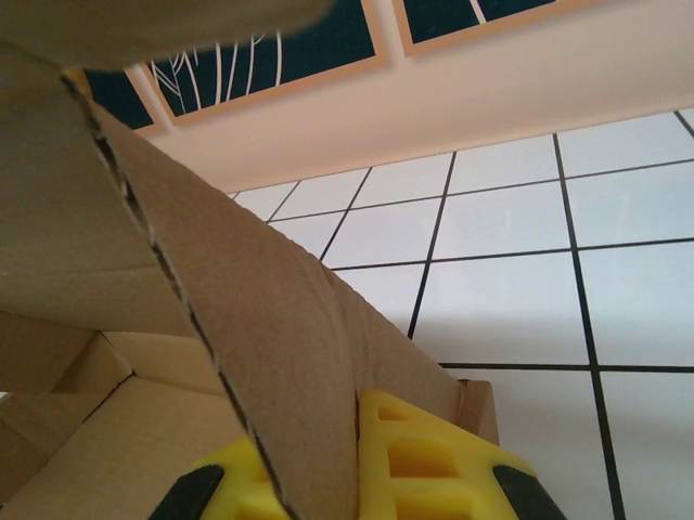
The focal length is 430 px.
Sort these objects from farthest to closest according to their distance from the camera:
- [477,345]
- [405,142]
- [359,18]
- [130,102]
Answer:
[130,102], [405,142], [359,18], [477,345]

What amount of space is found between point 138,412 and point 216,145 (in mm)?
434

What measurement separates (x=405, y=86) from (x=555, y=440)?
40.7cm

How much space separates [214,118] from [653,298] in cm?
54.3

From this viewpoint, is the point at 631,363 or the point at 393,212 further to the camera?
the point at 393,212

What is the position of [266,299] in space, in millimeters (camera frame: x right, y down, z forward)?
(-12, 5, 61)

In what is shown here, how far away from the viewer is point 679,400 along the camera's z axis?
186 millimetres

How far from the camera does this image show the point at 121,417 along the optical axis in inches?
10.76

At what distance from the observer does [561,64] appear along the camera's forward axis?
424mm

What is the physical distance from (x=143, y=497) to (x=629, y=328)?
0.271 meters

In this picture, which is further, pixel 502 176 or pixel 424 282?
pixel 502 176

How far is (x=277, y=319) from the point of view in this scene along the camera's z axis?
6.2 cm

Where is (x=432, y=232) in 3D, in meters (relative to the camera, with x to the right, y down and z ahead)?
(0.071, -0.027, 0.357)

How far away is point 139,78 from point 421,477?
2.172 feet

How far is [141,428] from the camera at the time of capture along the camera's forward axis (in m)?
0.261

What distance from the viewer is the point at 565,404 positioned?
201 millimetres

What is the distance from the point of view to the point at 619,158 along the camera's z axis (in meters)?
0.353

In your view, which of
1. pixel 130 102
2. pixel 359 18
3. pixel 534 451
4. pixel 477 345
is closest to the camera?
pixel 534 451

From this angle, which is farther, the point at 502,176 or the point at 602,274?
the point at 502,176

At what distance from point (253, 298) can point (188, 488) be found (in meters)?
0.027

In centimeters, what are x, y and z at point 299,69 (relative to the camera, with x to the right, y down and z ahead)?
(-5.6, -23.3, 50.9)

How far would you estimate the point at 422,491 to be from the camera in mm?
56

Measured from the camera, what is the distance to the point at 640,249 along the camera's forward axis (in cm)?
26.5
